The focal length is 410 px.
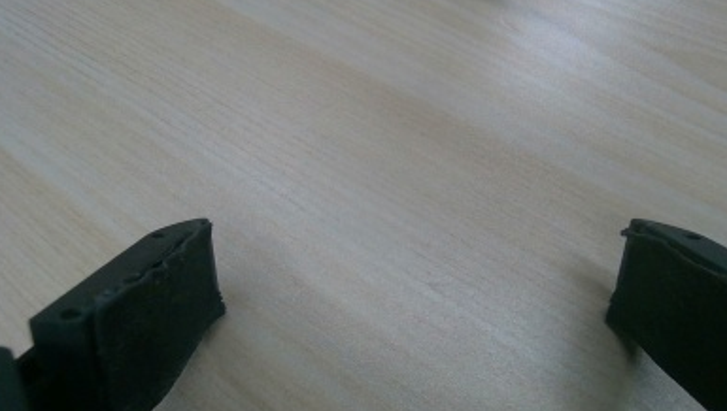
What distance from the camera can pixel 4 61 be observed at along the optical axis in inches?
5.46

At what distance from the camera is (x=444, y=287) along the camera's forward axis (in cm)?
10.4

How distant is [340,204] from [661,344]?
7.8 centimetres

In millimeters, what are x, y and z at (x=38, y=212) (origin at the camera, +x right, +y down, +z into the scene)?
(-89, 2, 113)

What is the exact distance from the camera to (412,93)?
129mm

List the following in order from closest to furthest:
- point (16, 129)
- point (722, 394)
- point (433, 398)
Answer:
point (722, 394), point (433, 398), point (16, 129)

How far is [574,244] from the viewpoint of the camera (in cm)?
10.9

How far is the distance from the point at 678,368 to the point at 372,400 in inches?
2.38

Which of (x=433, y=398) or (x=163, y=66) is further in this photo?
(x=163, y=66)

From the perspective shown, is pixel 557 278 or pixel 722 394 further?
pixel 557 278

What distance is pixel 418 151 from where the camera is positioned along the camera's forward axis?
0.12 meters

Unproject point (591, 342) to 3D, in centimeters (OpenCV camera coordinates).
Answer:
(5.6, 3.3, 9.8)

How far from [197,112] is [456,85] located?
0.267ft

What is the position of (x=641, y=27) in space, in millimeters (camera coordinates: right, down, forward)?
(99, -64, 143)

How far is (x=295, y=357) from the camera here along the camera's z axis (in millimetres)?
97

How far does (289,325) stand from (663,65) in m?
0.15

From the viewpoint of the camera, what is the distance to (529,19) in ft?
0.48

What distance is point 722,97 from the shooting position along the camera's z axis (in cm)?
13.0

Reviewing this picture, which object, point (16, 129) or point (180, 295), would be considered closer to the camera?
point (180, 295)

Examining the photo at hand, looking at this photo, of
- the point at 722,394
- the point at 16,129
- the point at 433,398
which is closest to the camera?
the point at 722,394

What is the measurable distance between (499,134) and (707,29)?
0.10 m

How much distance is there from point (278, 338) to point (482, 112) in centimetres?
8.8

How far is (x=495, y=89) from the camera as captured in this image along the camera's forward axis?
130 millimetres
